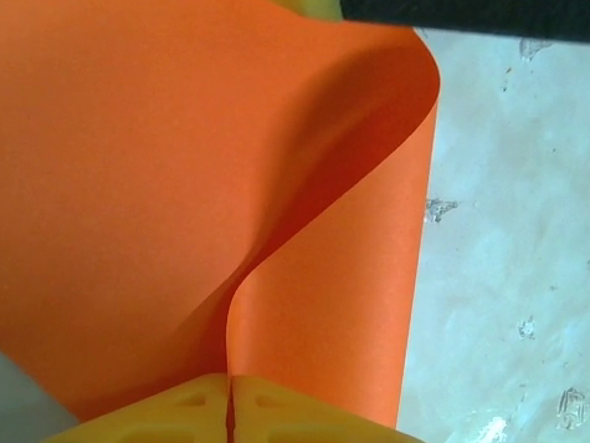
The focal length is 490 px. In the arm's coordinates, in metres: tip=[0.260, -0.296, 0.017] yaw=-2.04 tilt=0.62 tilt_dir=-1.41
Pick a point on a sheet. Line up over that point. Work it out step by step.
Sheet: pixel (90, 166)
Where the gripper would land: (226, 392)
Error right in the picture ≈ -0.026 m
Error up in the picture ≈ 0.044 m
Picture right, in the arm's axes = (cos(yaw), sin(yaw)) = (cos(-2.04), sin(-2.04)) = (-0.452, -0.892)
Picture up, in the arm's axes = (-sin(yaw), cos(yaw)) = (0.892, -0.452)
Move = error right × picture right + error up × picture up = -0.026 × (-0.452, -0.892) + 0.044 × (0.892, -0.452) = (0.051, 0.003) m
New position = tip + move = (0.260, -0.296) + (0.051, 0.003) = (0.311, -0.293) m
Distance to move = √(0.051² + 0.003²) = 0.051 m
Lined up to begin with (within 0.02 m)? 0.051 ≥ 0.02, so no
